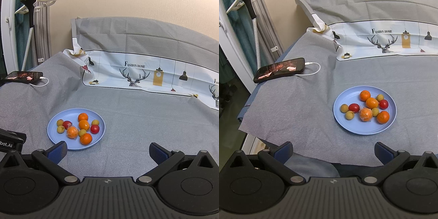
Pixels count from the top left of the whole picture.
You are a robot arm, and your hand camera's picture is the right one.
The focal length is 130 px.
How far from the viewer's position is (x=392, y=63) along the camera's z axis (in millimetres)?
537

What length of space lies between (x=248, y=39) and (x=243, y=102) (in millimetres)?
568

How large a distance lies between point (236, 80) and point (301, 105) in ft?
3.157

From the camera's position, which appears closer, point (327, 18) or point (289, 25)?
point (327, 18)

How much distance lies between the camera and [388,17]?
515 millimetres

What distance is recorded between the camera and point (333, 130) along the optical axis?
1.123ft

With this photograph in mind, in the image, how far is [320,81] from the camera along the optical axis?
0.404 meters

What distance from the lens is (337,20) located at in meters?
0.588

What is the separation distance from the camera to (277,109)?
26.5 cm

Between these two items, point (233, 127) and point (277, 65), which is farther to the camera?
point (233, 127)

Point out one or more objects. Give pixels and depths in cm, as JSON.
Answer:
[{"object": "plate", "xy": [338, 108], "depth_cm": 40.5}, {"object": "phone", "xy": [280, 70], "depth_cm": 33.7}]

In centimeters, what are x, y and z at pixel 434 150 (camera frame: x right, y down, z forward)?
(30.7, 11.7, 25.1)

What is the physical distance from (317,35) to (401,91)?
409 mm

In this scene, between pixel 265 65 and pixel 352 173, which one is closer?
pixel 352 173

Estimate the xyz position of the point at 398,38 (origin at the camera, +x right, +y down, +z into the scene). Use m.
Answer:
(0.417, -0.437, 0.579)

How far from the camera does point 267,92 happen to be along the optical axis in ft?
0.954

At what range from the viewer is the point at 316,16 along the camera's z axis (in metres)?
0.483

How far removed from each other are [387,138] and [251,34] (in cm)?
93.0
